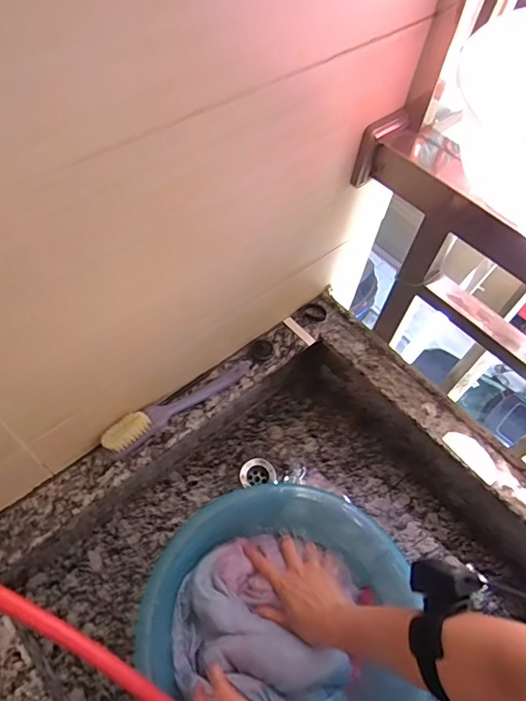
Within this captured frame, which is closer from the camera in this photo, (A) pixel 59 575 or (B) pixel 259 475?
(A) pixel 59 575

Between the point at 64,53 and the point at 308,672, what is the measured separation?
0.708 metres

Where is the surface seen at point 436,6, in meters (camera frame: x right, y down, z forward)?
(0.175, -0.346, 0.479)

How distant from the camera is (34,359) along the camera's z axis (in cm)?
46.4

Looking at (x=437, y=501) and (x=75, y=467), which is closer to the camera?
(x=75, y=467)

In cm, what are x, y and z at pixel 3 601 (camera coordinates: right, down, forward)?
(-24.4, 23.7, 44.9)

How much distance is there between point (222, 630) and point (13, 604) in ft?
0.859

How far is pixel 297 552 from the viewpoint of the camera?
67.5cm

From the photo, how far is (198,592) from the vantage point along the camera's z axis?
62.7 centimetres

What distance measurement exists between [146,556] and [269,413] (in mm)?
311

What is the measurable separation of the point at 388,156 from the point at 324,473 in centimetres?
51.3

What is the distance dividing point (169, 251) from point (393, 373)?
400 mm

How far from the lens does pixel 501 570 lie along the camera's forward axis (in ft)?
2.463

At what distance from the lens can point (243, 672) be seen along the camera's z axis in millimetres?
579

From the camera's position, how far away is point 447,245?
579 mm

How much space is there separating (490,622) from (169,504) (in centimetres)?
50.7

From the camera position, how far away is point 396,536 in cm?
76.9

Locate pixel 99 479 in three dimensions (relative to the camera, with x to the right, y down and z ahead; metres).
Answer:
(-0.213, 0.167, 0.617)

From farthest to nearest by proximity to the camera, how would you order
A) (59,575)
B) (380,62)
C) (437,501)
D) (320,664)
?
(437,501) > (59,575) > (320,664) > (380,62)

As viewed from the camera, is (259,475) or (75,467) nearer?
(75,467)

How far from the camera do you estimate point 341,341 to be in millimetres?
755

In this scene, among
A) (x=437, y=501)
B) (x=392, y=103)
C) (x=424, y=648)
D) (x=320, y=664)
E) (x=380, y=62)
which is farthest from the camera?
(x=437, y=501)

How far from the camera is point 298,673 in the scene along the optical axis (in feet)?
1.957
